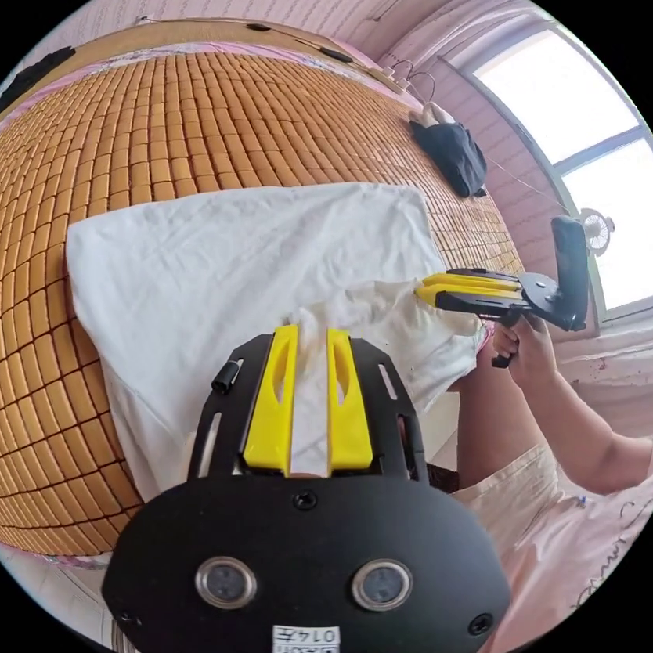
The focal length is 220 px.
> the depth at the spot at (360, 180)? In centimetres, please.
approx. 29.7 centimetres
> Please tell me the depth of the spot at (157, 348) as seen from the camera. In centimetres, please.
approx. 14.6 centimetres
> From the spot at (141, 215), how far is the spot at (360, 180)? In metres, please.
approx. 0.298 metres
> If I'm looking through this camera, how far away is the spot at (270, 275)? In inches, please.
approx. 8.0 inches
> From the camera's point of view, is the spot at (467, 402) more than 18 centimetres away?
yes
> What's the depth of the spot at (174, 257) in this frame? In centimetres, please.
approx. 16.1 centimetres
